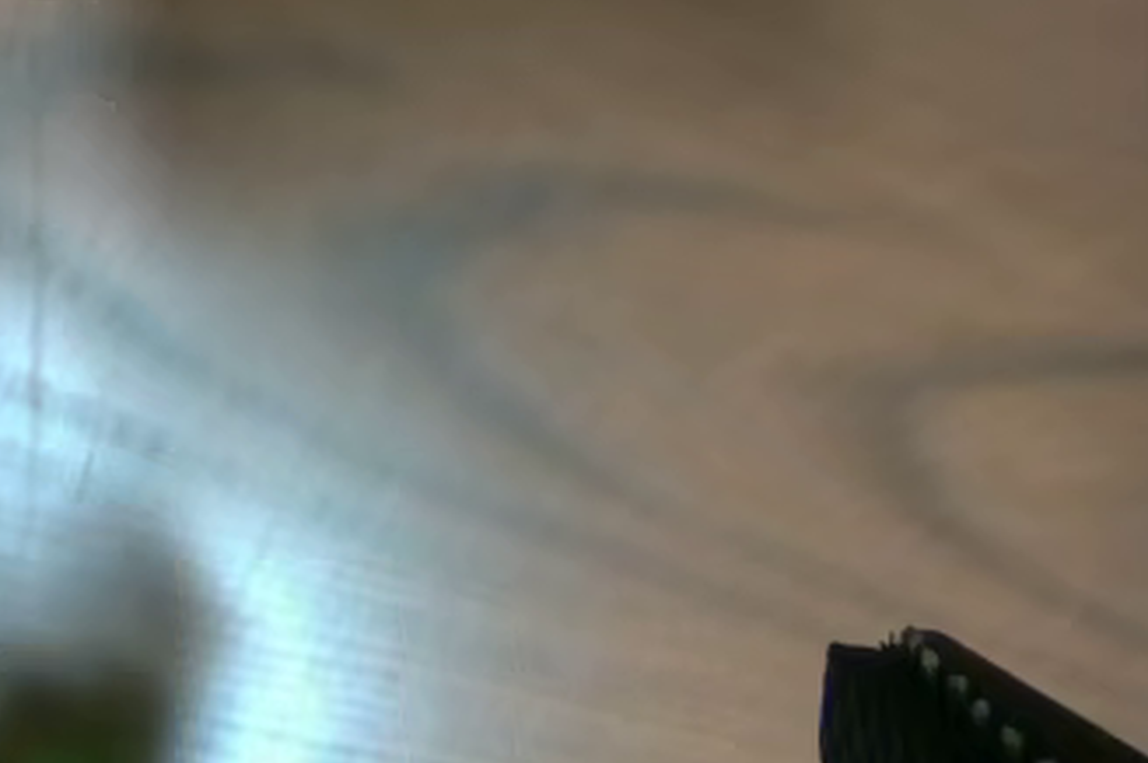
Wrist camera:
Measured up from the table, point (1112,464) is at 0.0 centimeters.
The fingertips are 13.1 centimeters off the table.
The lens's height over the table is 21.5 centimeters.
